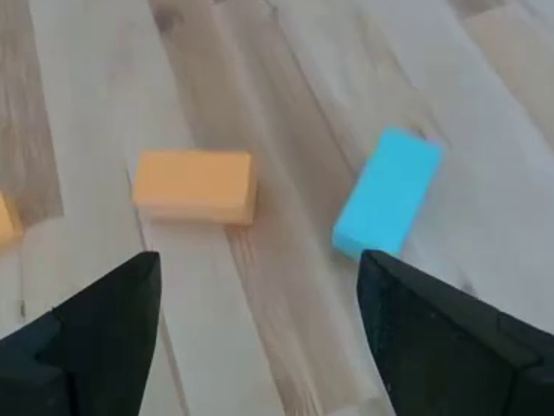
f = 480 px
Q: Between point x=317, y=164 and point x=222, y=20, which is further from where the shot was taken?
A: Point x=222, y=20 is the more distant one.
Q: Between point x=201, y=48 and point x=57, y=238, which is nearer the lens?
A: Point x=57, y=238 is in front.
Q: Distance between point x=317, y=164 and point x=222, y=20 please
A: About 12.7 centimetres.
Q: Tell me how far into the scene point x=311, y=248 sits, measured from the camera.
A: Looks like 25.6 centimetres.
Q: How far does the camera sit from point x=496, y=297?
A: 24.2 centimetres from the camera.
